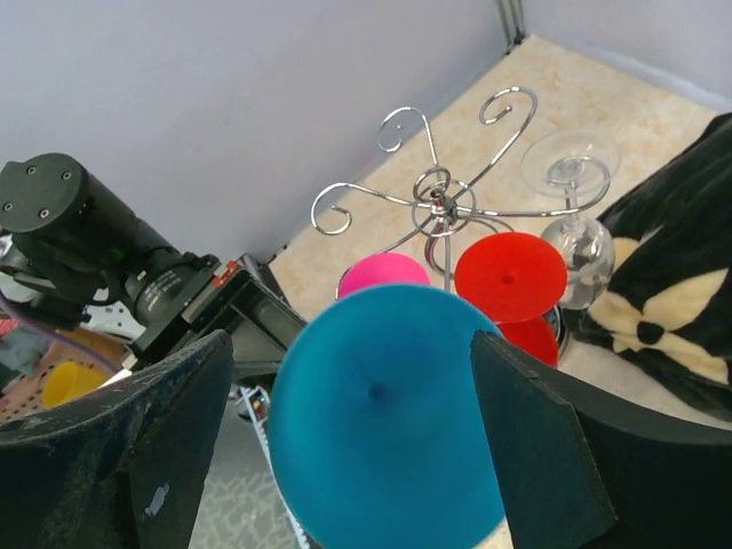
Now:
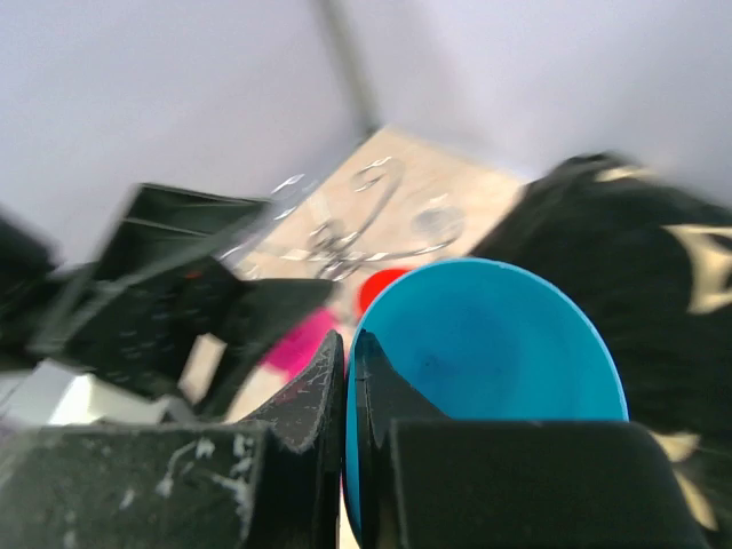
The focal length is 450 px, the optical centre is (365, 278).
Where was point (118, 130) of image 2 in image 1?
[235, 46]
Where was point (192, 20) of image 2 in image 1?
out of view
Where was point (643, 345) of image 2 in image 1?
out of view
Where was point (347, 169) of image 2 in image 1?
[480, 90]
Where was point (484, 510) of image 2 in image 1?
on the gripper
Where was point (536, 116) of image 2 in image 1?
out of view
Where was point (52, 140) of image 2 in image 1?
[173, 58]
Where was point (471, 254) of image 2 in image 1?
[620, 208]
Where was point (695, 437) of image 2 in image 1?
out of view
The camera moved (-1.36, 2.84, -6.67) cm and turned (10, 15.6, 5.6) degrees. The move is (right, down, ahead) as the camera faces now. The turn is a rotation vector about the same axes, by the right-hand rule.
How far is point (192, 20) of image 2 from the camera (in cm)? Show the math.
Match in image 1: out of view, so can't triangulate
Depth ≈ 73.0 cm
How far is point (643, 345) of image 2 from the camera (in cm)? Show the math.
Match in image 1: out of view, so can't triangulate
Depth ≈ 46.5 cm
